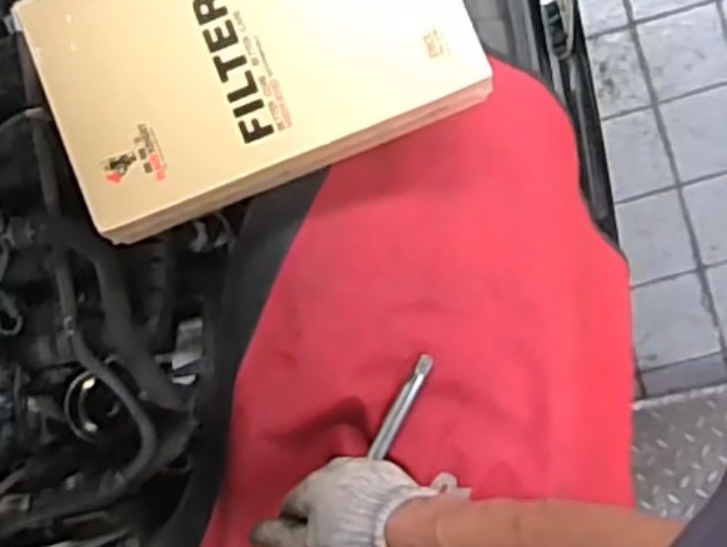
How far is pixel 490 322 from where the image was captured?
30.99 inches

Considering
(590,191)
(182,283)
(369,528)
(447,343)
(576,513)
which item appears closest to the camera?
(576,513)

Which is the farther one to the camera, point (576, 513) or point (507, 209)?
point (507, 209)

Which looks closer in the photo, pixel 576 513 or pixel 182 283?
pixel 576 513

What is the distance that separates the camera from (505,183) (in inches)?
31.91

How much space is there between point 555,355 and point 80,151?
434 mm

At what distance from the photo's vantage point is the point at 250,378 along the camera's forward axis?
78.0 centimetres

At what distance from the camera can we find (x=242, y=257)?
794 mm

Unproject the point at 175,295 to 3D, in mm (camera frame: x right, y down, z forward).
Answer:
(-176, 21, 847)

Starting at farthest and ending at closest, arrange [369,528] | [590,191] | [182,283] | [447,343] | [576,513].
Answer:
[590,191] > [182,283] > [447,343] > [369,528] > [576,513]

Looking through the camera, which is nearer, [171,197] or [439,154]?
[171,197]

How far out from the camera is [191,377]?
851 mm

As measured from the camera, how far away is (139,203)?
2.335 feet

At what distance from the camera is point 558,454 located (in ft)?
2.567

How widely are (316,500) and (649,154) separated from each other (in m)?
1.099

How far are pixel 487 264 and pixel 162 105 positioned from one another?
12.00 inches

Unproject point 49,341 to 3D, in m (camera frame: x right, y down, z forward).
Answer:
(-0.293, 0.064, 0.843)

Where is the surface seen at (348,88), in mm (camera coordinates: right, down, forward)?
(-12, -143, 709)

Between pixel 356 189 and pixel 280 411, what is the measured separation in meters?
0.199

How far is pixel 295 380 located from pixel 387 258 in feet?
0.424

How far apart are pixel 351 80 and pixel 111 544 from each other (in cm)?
50.1

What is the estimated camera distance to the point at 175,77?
0.716 meters

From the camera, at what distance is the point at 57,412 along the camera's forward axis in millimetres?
876
